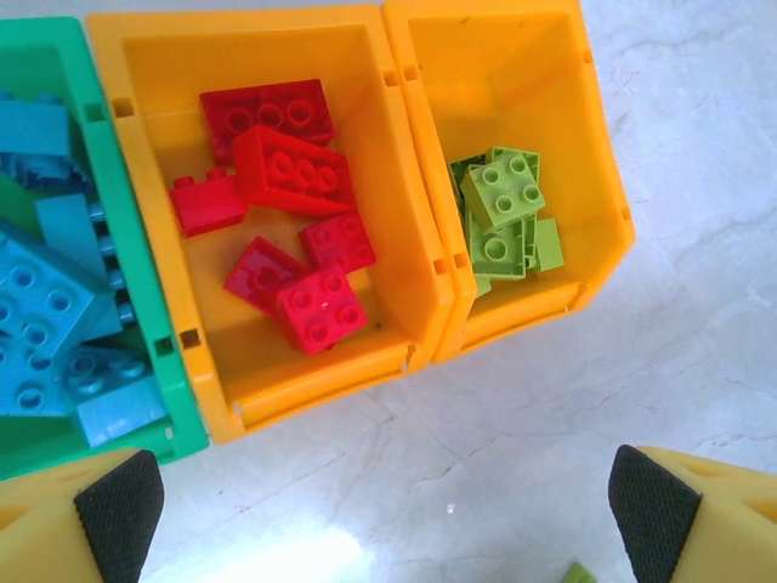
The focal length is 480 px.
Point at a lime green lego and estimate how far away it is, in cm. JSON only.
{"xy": [500, 188], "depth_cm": 24.6}
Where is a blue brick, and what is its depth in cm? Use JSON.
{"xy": [112, 389], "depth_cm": 18.7}
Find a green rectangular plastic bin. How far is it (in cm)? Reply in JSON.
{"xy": [44, 54], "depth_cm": 17.3}
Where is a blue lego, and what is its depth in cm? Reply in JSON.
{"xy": [55, 303], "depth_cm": 18.4}
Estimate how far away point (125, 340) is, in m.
0.231
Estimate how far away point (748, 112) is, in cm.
42.9
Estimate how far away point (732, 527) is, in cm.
6.3
